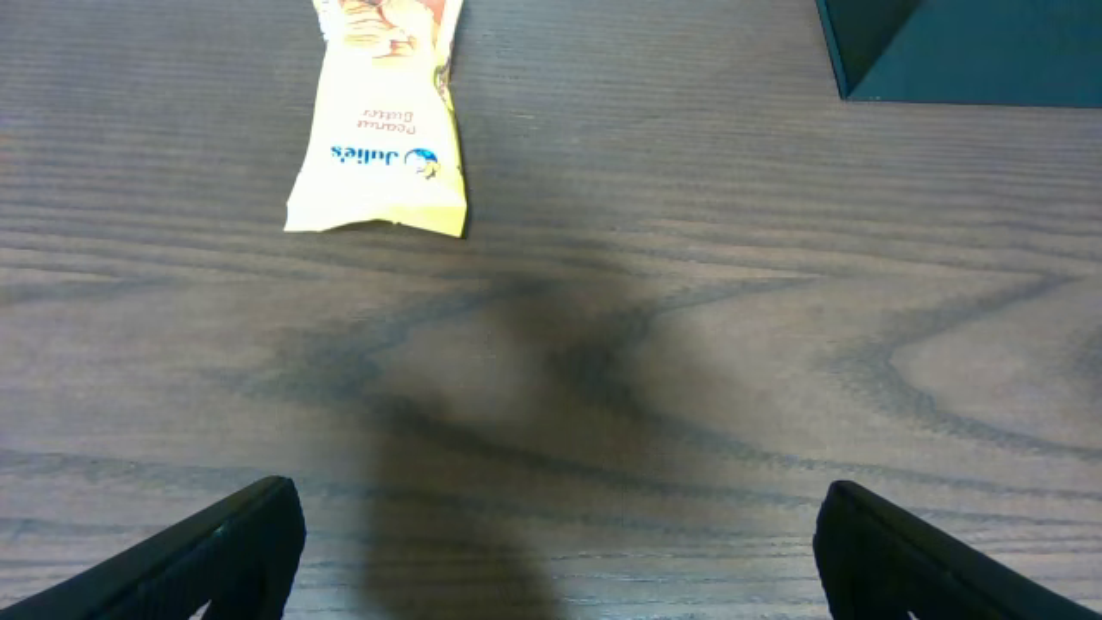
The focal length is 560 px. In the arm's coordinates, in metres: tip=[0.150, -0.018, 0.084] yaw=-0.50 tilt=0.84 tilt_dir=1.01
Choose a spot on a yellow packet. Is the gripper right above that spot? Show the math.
Yellow packet: pixel (381, 173)
Going straight down, the gripper lands at: (530, 521)
Error right in the picture ≈ -0.059 m
Error up in the picture ≈ 0.119 m
Picture right, in the arm's axes = (cos(yaw), sin(yaw)) = (cos(-0.50), sin(-0.50)) = (0.878, -0.479)
Picture up, in the arm's axes = (-sin(yaw), cos(yaw)) = (0.479, 0.878)
Move = error right × picture right + error up × picture up = -0.059 × (0.878, -0.479) + 0.119 × (0.479, 0.878) = (0.005, 0.133) m
Goal = tip + move = (0.150, -0.018) + (0.005, 0.133) = (0.155, 0.115) m
Length of the move = √(0.005² + 0.133²) = 0.133 m
Lined up (within 0.02 m)? 0.133 ≥ 0.02, so no
